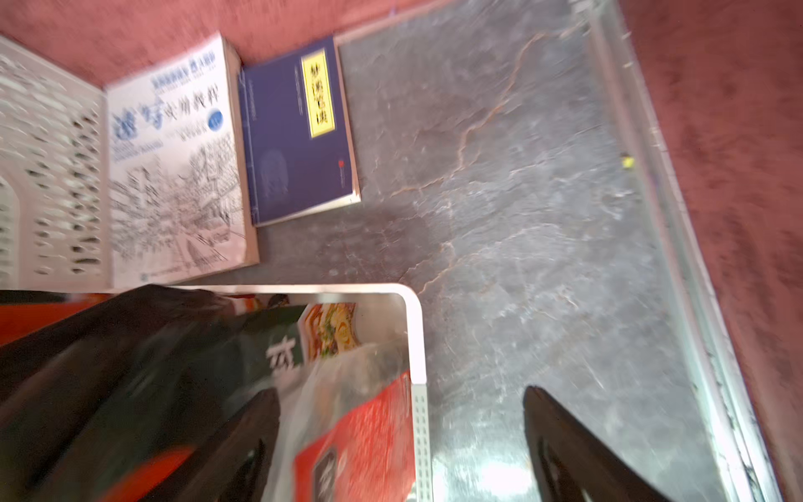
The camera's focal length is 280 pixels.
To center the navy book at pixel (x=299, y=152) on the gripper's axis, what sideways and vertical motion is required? It's 4.4 inches to the left and 1.4 inches up.
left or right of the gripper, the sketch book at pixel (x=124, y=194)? For the sketch book at pixel (x=124, y=194), it's left.
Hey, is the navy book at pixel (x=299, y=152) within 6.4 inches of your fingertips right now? No.
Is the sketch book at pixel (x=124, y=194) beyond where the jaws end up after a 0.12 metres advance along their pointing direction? Yes.
